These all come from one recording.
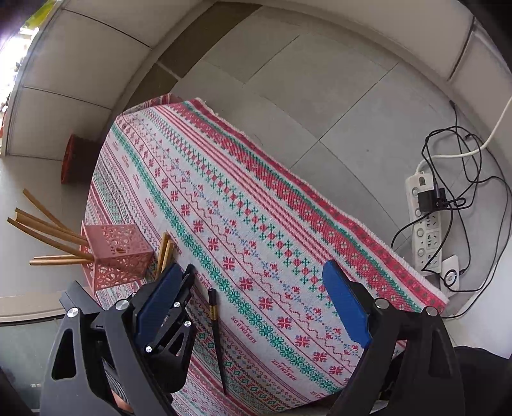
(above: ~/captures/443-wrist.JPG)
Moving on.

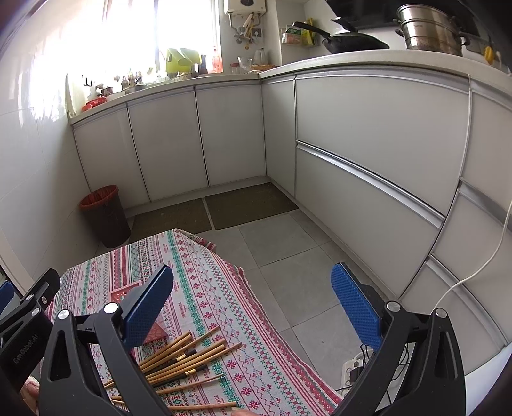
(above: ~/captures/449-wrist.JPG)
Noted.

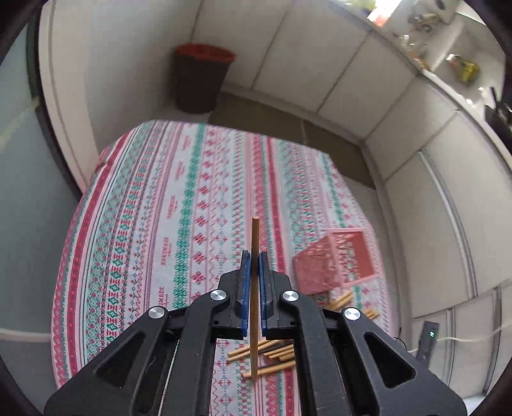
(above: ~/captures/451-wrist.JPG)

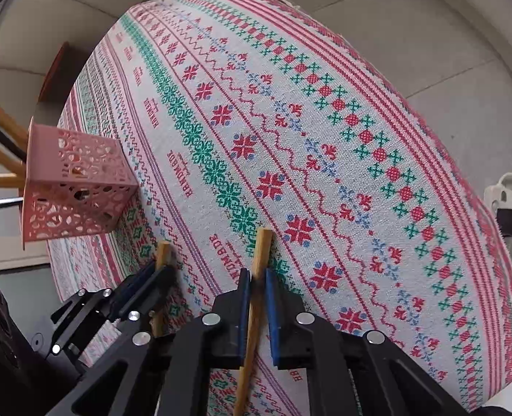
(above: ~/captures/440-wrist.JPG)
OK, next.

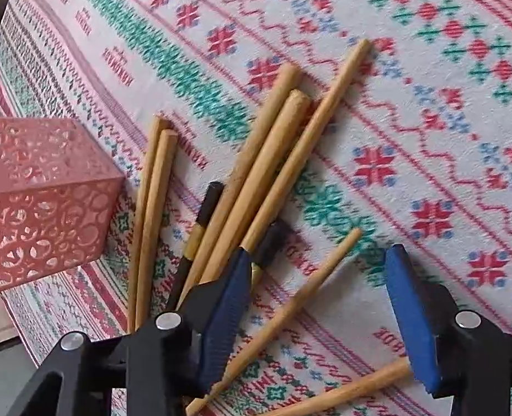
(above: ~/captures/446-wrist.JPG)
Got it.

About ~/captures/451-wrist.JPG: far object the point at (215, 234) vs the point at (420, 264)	The point at (420, 264)
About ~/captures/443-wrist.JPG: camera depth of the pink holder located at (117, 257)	0.21 m
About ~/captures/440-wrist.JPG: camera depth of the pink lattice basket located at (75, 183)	0.12 m
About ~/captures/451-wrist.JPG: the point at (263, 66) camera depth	0.83 m
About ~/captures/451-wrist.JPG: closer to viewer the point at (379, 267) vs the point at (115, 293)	The point at (115, 293)
